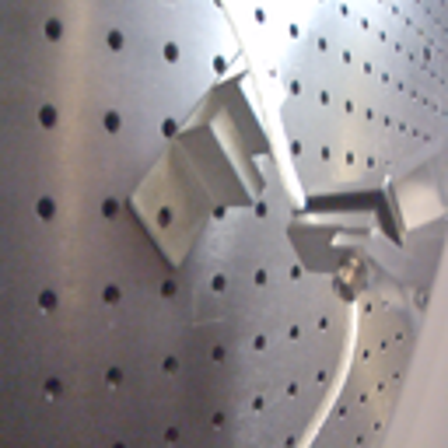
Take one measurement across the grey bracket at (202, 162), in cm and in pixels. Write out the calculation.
Physical size: about 3.8 cm
Edges: (172, 138), (251, 202)
Apparent size = sqrt((251 - 172)^2 + (202 - 138)^2) = 102 px
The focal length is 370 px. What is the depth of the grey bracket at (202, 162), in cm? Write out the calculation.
Depth = focal length * physical size / apparent size = 370 * 3.8 / 102 = 13.8 cm
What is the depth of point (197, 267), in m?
0.160
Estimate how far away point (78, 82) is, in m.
0.126
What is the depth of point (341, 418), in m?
0.228
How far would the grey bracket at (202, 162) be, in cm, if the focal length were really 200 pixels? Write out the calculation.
Depth = focal length * physical size / apparent size = 200 * 3.8 / 102 = 7.5 cm
